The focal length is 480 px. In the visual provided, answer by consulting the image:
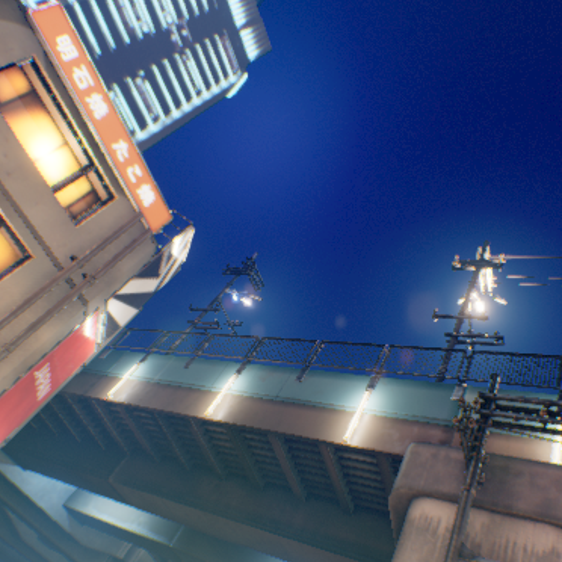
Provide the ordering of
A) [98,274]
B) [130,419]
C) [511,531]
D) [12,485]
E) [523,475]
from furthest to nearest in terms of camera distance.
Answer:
[12,485]
[130,419]
[98,274]
[523,475]
[511,531]

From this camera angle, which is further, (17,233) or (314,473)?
(314,473)

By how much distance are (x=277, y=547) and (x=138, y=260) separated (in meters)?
10.5

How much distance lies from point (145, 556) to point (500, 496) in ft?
98.2

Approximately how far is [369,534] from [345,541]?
0.77m

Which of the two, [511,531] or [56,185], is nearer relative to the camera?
[511,531]

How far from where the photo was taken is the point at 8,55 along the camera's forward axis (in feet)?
38.9

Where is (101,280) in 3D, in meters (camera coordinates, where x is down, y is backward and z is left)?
(0.07, -13.57, 4.87)

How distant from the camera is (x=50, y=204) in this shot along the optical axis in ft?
41.0

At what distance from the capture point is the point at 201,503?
1687cm

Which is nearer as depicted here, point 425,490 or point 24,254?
point 425,490

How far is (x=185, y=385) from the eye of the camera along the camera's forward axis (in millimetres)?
17277

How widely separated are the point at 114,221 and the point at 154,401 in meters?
6.76

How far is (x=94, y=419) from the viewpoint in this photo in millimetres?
20943

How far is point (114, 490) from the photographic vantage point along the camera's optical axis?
66.9 feet

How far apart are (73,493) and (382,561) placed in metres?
21.3

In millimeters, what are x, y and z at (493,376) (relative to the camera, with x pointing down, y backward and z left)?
(2013, -9586, -4381)

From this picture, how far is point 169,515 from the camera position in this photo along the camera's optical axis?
1904 centimetres

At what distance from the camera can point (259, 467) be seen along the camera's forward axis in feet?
53.7

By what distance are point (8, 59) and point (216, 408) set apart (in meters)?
10.7

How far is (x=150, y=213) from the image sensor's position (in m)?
14.8

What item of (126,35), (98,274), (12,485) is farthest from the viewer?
(126,35)

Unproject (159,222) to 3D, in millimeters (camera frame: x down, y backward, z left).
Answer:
(-1660, -15121, 3649)
